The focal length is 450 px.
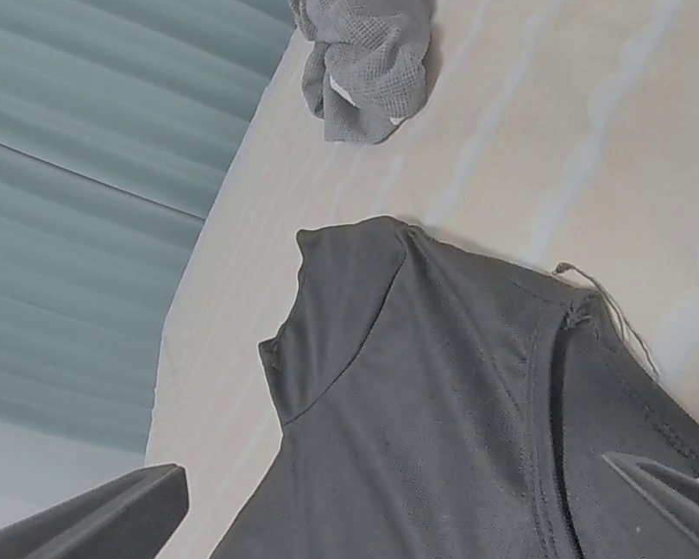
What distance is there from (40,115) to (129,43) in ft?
1.409

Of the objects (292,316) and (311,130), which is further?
(311,130)

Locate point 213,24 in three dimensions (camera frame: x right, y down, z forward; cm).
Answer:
(-46.7, -84.3, 133.2)

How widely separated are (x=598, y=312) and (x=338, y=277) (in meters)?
0.215

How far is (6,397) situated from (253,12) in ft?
7.161

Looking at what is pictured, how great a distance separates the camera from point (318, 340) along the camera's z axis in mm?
344

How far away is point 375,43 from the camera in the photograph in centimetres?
30.5

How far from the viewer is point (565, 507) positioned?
13.4 centimetres

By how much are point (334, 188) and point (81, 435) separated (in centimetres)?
259.3

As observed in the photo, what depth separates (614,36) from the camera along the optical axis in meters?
0.164

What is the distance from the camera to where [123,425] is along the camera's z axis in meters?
2.327

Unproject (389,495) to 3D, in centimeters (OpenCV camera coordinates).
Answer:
(1.9, 11.0, 21.5)

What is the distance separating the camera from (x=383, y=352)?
25.9 centimetres

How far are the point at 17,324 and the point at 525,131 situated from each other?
232.0 centimetres

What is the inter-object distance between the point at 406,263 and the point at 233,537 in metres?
0.322

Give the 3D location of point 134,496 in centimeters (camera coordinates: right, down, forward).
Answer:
(-4.1, 4.1, 7.6)

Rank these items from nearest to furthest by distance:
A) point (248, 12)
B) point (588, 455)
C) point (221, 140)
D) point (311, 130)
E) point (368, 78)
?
point (588, 455), point (368, 78), point (311, 130), point (248, 12), point (221, 140)

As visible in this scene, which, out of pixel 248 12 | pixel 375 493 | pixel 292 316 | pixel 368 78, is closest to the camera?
pixel 375 493

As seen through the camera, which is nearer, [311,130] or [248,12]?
[311,130]

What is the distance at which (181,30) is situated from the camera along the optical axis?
1.324 metres

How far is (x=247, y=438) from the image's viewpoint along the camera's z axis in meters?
0.450

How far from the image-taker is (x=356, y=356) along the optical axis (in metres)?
0.286

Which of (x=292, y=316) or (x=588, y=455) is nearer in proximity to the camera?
(x=588, y=455)
